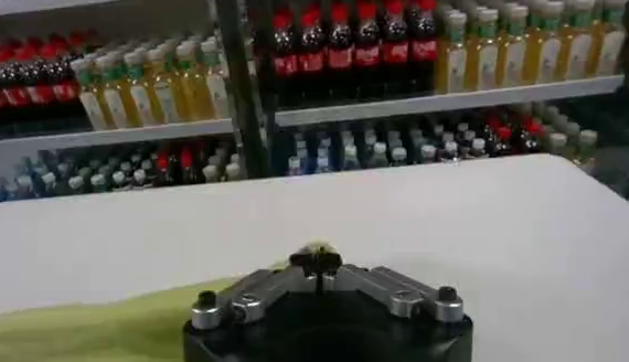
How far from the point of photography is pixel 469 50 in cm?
91.8

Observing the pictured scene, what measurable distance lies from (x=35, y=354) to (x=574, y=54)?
3.808 feet

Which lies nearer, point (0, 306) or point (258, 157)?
point (0, 306)

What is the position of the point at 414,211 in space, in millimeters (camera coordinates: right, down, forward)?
(112, 34, 413)

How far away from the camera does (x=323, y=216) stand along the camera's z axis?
1.379 ft

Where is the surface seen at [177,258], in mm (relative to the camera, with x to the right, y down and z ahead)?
(-143, 81, 376)

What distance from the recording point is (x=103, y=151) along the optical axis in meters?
1.273

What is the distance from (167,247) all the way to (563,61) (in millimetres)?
1021

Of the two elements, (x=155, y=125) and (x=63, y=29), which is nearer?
(x=155, y=125)

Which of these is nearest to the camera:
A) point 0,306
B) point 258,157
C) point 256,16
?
point 0,306

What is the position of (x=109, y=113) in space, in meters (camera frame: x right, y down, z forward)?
(-0.579, -0.192, 1.015)

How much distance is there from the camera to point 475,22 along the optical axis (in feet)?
2.967

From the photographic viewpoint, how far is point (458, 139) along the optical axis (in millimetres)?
1082

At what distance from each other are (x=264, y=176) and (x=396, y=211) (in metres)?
0.602

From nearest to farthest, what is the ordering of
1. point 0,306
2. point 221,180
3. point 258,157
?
point 0,306, point 258,157, point 221,180

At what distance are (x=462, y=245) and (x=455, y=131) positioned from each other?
2.801ft

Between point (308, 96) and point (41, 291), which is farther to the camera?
point (308, 96)

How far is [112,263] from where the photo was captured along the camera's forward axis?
1.249 ft

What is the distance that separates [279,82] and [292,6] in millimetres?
330

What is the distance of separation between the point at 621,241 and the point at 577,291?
0.093 metres

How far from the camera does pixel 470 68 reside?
940mm

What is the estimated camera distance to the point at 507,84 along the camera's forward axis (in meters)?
0.954

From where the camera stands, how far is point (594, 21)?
2.930 ft
